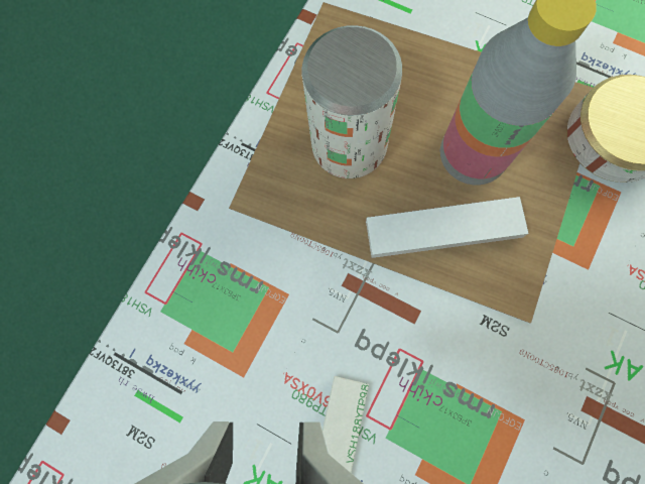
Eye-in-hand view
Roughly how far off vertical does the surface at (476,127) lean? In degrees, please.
0 degrees
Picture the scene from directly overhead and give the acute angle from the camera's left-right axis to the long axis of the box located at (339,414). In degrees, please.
77 degrees
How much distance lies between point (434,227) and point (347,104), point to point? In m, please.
0.140 m
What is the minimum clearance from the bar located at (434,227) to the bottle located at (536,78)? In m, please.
0.019 m
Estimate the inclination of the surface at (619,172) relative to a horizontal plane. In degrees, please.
90 degrees
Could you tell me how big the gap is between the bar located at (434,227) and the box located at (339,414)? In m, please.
0.100 m
